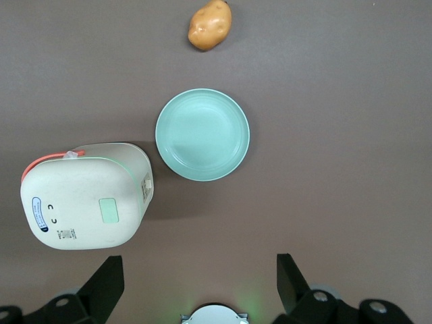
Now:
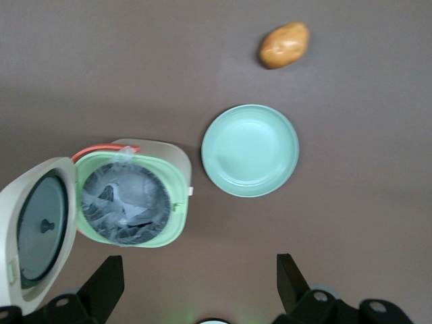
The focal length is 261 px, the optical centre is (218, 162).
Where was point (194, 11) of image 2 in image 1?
[118, 11]
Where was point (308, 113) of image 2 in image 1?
[253, 87]
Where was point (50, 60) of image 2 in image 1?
out of view
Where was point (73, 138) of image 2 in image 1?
[38, 155]
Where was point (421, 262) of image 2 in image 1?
[403, 213]
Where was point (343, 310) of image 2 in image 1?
on the gripper
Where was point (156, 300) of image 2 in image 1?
[152, 293]
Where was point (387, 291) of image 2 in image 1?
[376, 248]
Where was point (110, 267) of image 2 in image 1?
on the gripper
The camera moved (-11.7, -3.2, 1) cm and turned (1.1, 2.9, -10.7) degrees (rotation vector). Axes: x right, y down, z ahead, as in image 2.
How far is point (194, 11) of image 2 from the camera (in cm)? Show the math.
In image 1: (118, 11)
Lens distortion: small
Corrected for the turn = (118, 11) rotated by (-1.1, -2.9, 10.7) degrees = (134, -2)
Parallax in x = 134 - 194 = -60 px
Pixels from centre = 134 - 218 = -84 px
Depth = (focal length * move right - pixels from centre * move ahead) / parallax = (261 * (-11.7) - (-84) * 1) / (-60) = (-3053.7 - (-84)) / (-60) = -2969.7 / (-60) = 49.5 cm
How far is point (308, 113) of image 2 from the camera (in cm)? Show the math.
In image 1: (253, 87)
Lens distortion: small
Corrected for the turn = (253, 87) rotated by (-1.1, -2.9, 10.7) degrees = (252, 99)
Parallax in x = 252 - 308 = -56 px
Pixels from centre = 252 - 218 = 34 px
Depth = (focal length * move right - pixels from centre * move ahead) / parallax = (261 * (-11.7) - 34 * 1) / (-56) = (-3053.7 - 34) / (-56) = -3087.7 / (-56) = 55.1 cm
